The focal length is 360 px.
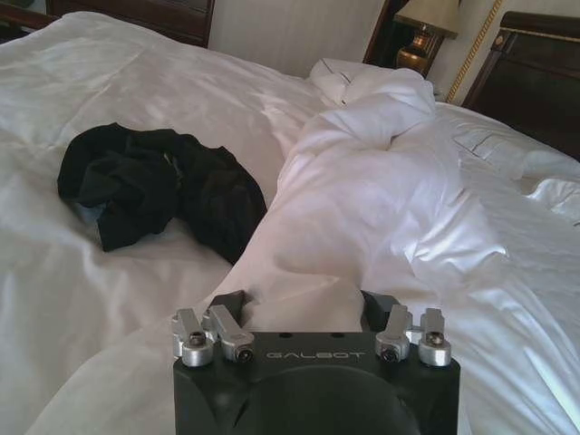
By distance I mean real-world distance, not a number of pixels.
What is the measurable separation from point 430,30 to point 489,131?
3.814ft

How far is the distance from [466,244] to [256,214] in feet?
0.985

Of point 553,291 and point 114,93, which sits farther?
point 114,93

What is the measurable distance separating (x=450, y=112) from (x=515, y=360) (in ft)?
5.438

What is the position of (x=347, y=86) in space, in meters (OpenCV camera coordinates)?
(0.235, -0.508, 1.347)

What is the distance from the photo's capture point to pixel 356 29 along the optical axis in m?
3.421

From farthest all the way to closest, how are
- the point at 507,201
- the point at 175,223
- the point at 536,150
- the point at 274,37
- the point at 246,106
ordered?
the point at 274,37
the point at 536,150
the point at 507,201
the point at 246,106
the point at 175,223

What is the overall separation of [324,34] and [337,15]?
197 millimetres

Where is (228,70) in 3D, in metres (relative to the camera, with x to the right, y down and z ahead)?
(-0.203, -0.534, 1.262)

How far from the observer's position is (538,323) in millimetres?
402

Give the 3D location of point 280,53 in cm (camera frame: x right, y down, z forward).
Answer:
(-4.9, -160.2, 341.0)

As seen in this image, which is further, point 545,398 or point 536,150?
point 536,150

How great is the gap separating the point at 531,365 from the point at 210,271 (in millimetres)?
342

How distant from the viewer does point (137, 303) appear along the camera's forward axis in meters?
0.325

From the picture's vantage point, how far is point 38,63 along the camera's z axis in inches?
31.82

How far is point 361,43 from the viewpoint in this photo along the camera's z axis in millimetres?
3502

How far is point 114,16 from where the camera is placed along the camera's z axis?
258.2cm

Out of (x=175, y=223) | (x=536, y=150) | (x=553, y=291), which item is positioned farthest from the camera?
(x=536, y=150)

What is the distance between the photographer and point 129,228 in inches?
15.06

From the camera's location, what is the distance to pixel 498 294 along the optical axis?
1.382ft

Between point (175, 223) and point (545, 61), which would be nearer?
point (175, 223)

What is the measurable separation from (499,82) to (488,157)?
29.61 inches

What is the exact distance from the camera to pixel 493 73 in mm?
1968
